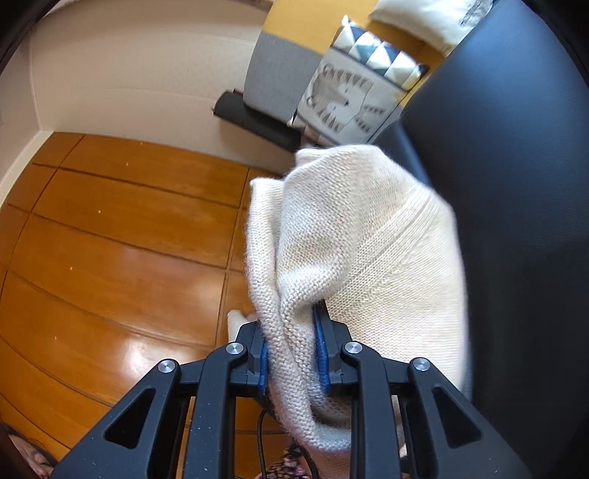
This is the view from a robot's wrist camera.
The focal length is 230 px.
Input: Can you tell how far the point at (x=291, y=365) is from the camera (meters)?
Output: 0.085 m
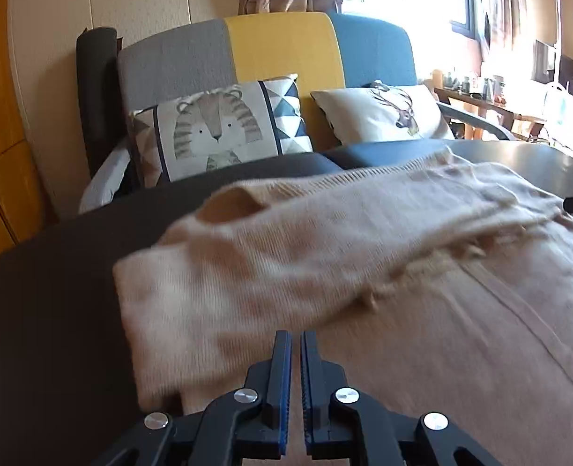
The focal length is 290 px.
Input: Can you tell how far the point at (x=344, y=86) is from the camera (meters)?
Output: 0.917 m
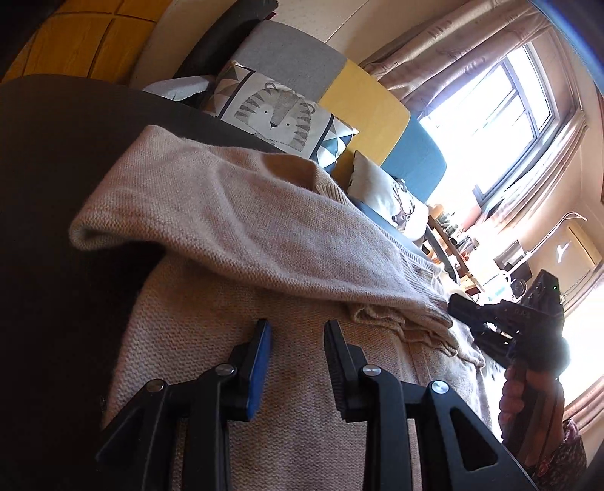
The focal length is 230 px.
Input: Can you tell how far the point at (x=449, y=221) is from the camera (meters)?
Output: 1.309 m
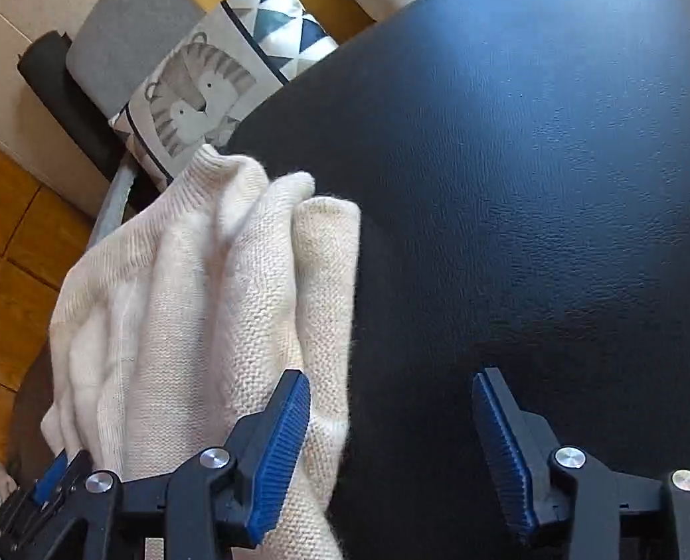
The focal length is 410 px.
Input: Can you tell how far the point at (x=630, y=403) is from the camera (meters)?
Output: 0.092 m
